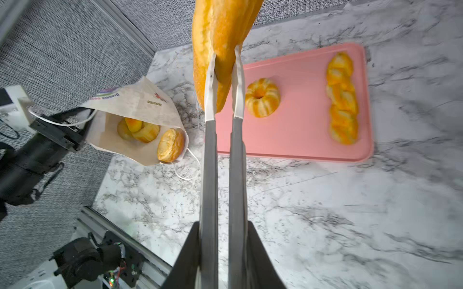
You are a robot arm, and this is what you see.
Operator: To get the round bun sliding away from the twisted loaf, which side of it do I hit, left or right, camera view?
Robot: right
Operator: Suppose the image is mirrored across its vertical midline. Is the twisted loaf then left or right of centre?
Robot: left
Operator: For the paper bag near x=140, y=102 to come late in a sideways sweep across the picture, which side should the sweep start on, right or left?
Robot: right
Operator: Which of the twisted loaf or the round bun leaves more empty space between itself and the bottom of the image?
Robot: the twisted loaf
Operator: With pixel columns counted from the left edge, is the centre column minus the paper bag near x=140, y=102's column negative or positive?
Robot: positive
